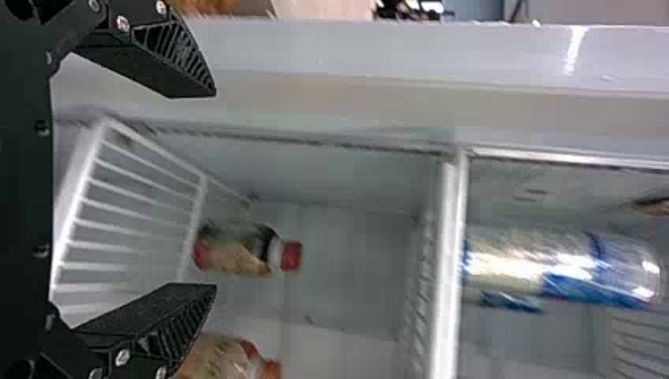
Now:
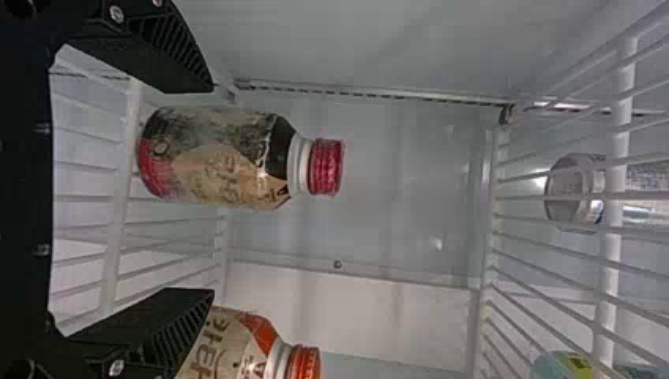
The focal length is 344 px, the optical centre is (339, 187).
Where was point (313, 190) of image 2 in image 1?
[283, 268]
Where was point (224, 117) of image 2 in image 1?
[237, 227]
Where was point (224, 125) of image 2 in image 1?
[237, 232]
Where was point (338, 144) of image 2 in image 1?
[298, 243]
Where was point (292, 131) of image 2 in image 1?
[272, 235]
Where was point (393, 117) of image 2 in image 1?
[349, 219]
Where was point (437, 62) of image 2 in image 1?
[361, 195]
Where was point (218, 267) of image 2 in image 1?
[228, 317]
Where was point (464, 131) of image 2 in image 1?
[395, 230]
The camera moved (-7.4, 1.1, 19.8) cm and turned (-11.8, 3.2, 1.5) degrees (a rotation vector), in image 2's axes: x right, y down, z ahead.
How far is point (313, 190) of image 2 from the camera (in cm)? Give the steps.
Match in image 1: (283, 268)
Lens distortion: small
Without the rotation = (283, 268) rotated by (11.8, -3.2, -1.5) degrees = (266, 198)
Parallax in x = 266 - 313 = -47 px
Pixels from centre = 266 - 339 = -73 px
Depth = (focal length * move right - pixels from centre * move ahead) / parallax = (344 * (-7.4) - (-73) * 19.8) / (-47) = (-2545.6 - (-1445.4)) / (-47) = -1100.2 / (-47) = 23.4 cm
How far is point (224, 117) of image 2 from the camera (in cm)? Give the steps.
Match in image 1: (237, 227)
Lens distortion: small
Without the rotation = (237, 227) rotated by (11.8, -3.2, -1.5) degrees = (216, 159)
Parallax in y = 159 - 117 = 42 px
Pixels from centre = 159 - 187 = -28 px
Depth = (focal length * move down - pixels from centre * move ahead) / parallax = (344 * 1.1 - (-28) * 19.8) / 42 = (378.4 - (-554.4)) / 42 = 932.8 / 42 = 22.2 cm
